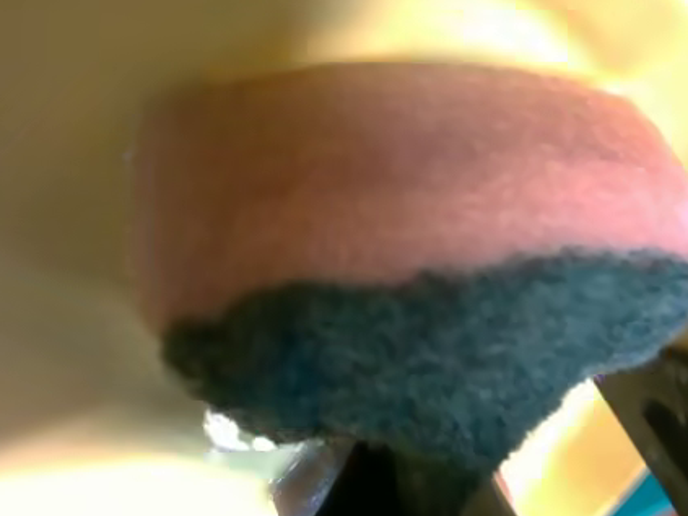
### Depth reading at the surface at (189, 100)?
a) 5.9 centimeters
b) 11.2 centimeters
c) 40.1 centimeters
d) 21.2 centimeters
a

### Determine whether the surface at (631, 244) is positioned at a distance of less than 10 centimeters from the camera.
a) No
b) Yes
b

### Does the surface at (168, 13) fall at a range of less than 4 centimeters from the camera?
a) No
b) Yes
a

### What depth would a depth sensor at the camera report for the surface at (677, 440)?
a) 31.8 centimeters
b) 9.3 centimeters
c) 17.2 centimeters
d) 5.0 centimeters
b

### Estimate the distance between the camera and the surface at (640, 249).
a) 5.6 centimeters
b) 11.0 centimeters
a

### please estimate depth for the surface at (666, 389)
a) 4.6 centimeters
b) 9.0 centimeters
c) 17.6 centimeters
b

### I want to know how far the surface at (674, 469) is from the camera.
a) 9.2 centimeters
b) 14.2 centimeters
a

